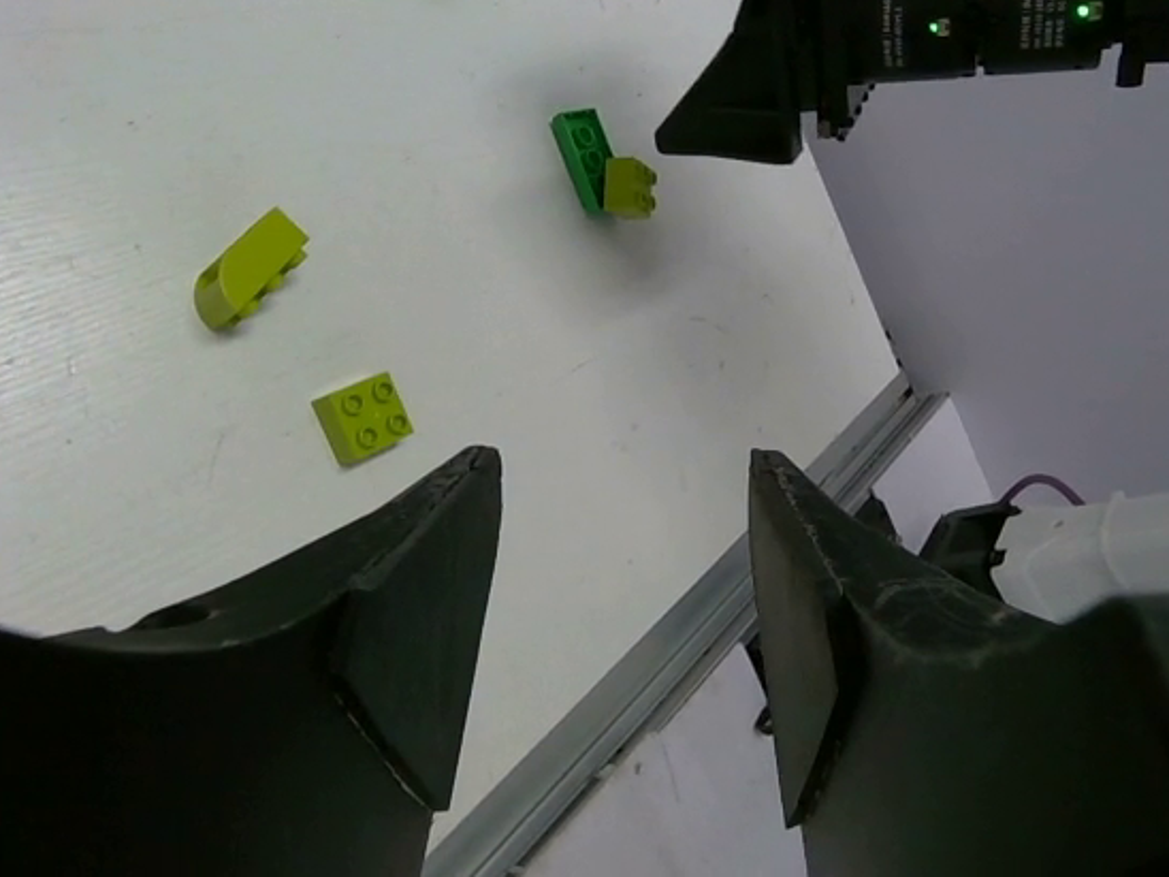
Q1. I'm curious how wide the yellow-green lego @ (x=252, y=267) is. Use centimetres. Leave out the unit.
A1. 2.2

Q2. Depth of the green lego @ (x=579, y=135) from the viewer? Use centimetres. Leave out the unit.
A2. 52.1

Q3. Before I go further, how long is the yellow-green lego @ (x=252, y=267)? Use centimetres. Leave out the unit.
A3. 5.5

